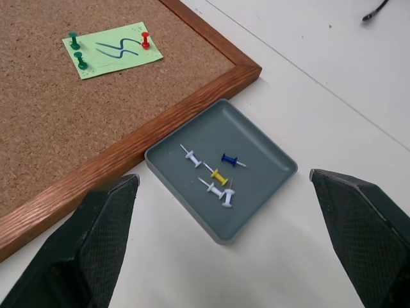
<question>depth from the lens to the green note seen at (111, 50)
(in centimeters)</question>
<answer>22.8 cm</answer>
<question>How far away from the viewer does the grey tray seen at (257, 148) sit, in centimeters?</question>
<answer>21.7 cm</answer>
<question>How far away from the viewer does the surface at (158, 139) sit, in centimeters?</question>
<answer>19.4 cm</answer>
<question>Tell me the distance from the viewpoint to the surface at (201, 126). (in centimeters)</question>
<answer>21.5 cm</answer>
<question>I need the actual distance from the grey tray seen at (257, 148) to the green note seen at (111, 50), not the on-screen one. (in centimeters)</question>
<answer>15.8 cm</answer>
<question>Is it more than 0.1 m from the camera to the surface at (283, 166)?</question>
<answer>yep</answer>
